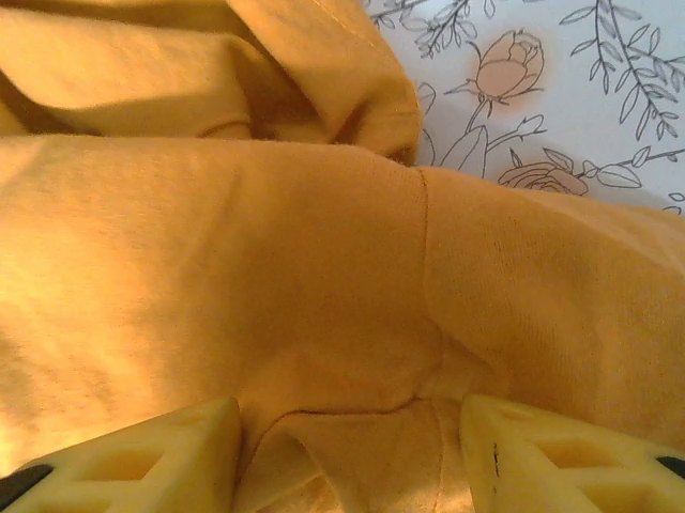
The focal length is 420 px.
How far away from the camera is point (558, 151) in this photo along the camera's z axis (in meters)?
0.12

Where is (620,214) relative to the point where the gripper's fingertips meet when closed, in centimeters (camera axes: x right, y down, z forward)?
(6.5, -4.6, 0.6)

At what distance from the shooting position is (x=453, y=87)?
0.12 meters

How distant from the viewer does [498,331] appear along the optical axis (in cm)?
8.6

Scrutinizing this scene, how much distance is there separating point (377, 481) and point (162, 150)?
0.08 m

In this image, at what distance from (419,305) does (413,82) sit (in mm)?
67

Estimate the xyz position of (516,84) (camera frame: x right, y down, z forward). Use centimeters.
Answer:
(4.7, -4.7, 11.4)

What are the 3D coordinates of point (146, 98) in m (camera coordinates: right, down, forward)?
(-0.051, -0.040, 0.106)

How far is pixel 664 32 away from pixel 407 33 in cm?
6.6

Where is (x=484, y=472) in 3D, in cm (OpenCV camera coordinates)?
(2.6, 4.1, 7.7)

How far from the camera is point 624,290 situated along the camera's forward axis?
0.288ft

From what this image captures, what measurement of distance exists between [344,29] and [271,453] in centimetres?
10.4

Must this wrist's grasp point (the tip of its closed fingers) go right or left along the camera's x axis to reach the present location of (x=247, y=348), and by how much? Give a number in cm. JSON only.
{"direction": "left", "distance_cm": 2.2}

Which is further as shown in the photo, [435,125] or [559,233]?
[435,125]

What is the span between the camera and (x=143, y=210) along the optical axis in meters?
0.08

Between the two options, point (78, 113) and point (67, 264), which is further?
point (78, 113)

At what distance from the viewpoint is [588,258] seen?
8.8 centimetres

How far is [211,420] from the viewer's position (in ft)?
0.26

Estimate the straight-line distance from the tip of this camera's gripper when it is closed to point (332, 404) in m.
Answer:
0.006

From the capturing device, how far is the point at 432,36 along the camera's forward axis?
0.12 meters

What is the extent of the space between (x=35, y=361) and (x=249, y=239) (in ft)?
0.17

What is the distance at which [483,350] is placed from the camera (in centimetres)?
8.8

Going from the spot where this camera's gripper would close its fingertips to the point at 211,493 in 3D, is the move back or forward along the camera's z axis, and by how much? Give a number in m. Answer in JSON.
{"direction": "back", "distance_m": 0.020}

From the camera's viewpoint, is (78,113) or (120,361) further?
(78,113)

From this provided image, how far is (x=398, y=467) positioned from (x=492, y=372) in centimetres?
2.9
